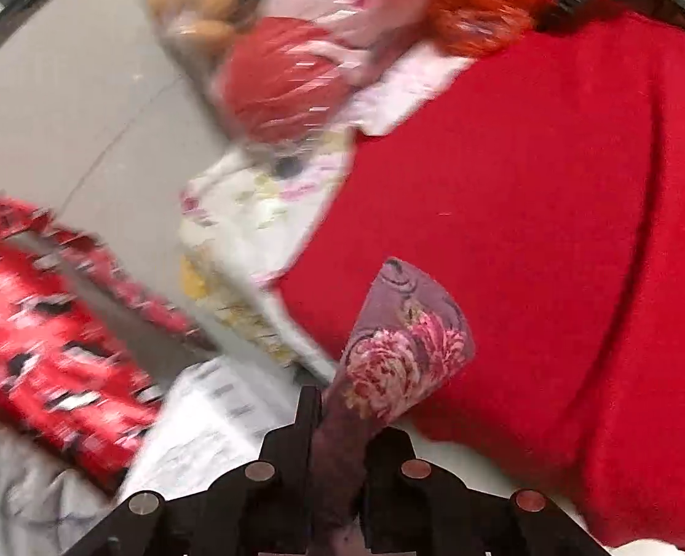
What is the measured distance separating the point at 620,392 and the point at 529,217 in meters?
0.11

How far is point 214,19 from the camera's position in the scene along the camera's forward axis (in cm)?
34.4

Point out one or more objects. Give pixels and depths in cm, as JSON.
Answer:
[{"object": "red blanket", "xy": [601, 247], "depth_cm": 16.0}]

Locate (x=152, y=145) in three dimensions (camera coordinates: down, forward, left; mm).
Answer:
(-219, 536, 307)

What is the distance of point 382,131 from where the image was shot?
1.073 feet

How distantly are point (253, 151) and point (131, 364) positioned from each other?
0.27m

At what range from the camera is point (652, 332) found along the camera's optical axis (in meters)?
0.12

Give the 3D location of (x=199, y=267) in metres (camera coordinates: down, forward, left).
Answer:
(-0.017, 0.528, 0.209)

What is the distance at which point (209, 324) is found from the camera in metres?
0.64

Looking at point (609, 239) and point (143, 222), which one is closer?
point (609, 239)

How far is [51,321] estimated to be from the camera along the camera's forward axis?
0.26m

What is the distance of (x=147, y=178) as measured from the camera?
54.0 cm

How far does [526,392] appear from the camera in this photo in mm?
170

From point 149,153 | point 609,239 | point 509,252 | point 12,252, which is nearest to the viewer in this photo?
point 609,239

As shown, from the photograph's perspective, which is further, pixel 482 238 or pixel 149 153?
pixel 149 153

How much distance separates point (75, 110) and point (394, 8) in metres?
0.48

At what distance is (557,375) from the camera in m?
0.16

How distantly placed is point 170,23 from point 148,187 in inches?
10.48
